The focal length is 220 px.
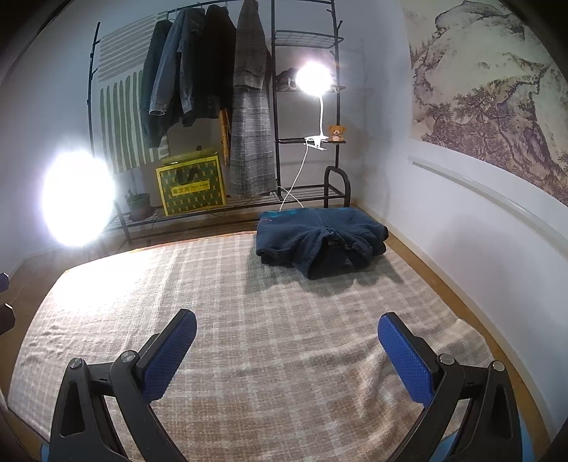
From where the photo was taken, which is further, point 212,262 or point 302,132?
point 302,132

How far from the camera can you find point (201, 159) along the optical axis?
3.164 ft

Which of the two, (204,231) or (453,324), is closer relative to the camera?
(453,324)

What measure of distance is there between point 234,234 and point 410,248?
1.02 m

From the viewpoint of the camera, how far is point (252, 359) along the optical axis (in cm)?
30.6

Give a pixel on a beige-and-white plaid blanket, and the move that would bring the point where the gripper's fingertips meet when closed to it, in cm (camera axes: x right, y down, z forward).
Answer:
[249,320], offset (-6.6, 10.0, 24.7)

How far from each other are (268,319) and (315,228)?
0.806 feet

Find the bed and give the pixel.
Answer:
(378, 302)

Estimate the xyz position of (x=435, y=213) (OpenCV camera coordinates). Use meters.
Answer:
(0.758, -0.160, 0.904)

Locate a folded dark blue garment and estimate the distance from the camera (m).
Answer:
(320,235), 0.484 m

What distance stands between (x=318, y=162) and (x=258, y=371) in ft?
4.99

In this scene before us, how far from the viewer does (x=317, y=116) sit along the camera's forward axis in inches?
51.37

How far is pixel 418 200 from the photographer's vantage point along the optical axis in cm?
102.5

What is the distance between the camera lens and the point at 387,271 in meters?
0.48

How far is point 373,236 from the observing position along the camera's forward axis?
1.665 feet

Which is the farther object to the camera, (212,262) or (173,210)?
(173,210)

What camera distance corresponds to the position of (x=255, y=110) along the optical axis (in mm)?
811

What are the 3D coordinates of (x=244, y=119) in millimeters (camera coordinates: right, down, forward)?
(-168, -517, 787)

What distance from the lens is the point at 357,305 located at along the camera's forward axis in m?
0.40

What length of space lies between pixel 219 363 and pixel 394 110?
1454 mm
